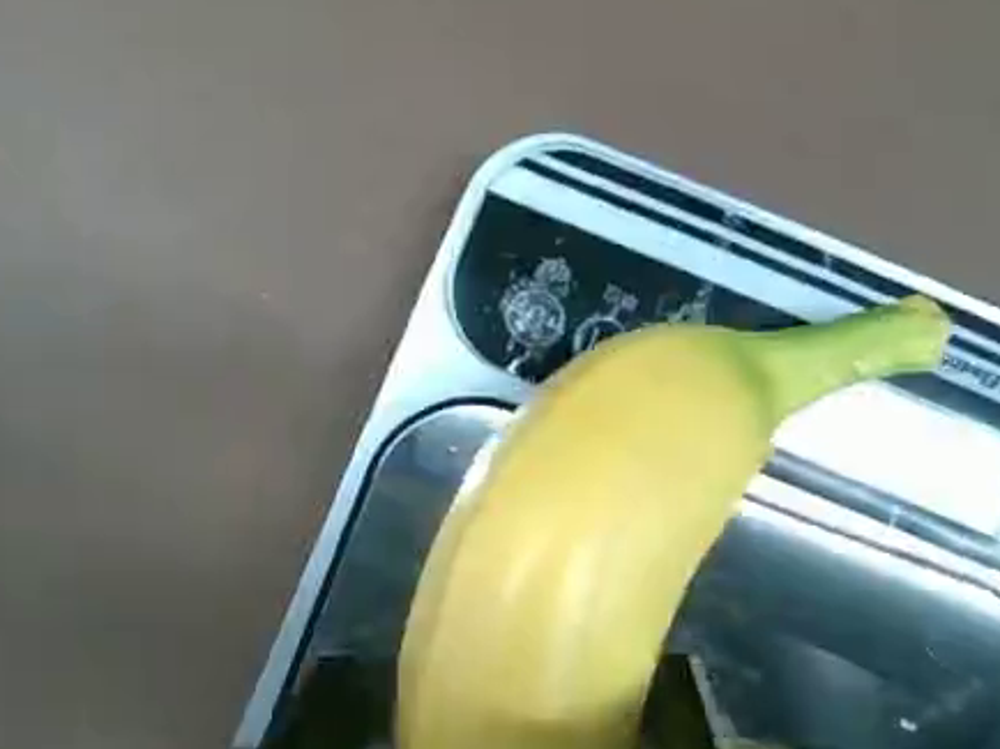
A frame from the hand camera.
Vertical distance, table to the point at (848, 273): 2.3 cm
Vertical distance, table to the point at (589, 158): 2.1 cm
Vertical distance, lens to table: 19.7 cm
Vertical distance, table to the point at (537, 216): 2.2 cm
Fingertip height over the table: 3.8 cm
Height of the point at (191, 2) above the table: 0.0 cm
